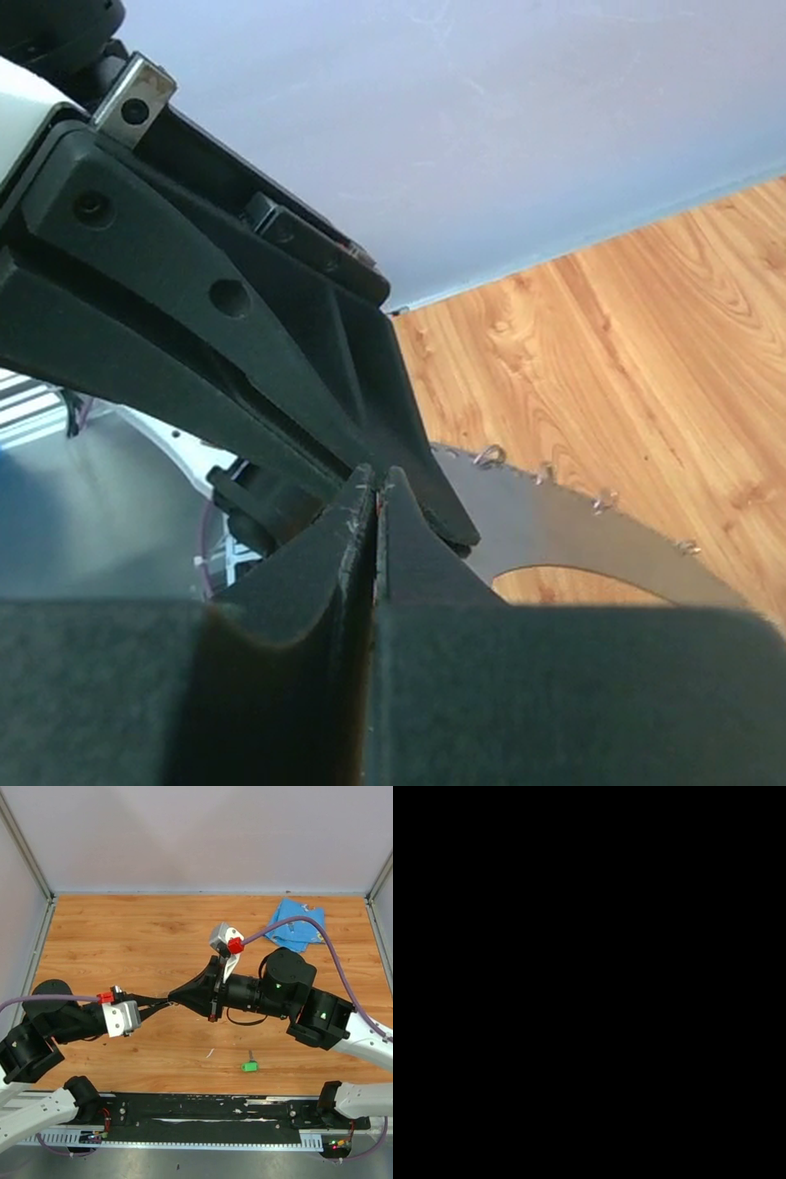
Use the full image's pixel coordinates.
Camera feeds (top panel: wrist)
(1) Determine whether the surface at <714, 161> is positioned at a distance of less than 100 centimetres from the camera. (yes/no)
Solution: yes
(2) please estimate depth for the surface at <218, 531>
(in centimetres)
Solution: 64.0 centimetres from the camera.
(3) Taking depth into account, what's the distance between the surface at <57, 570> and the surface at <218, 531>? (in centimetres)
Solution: It's about 16.4 centimetres.
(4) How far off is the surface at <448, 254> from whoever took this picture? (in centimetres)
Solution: 78.7 centimetres or so.
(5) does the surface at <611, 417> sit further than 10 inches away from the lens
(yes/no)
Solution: yes
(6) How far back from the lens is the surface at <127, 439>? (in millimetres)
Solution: That's 748 millimetres.
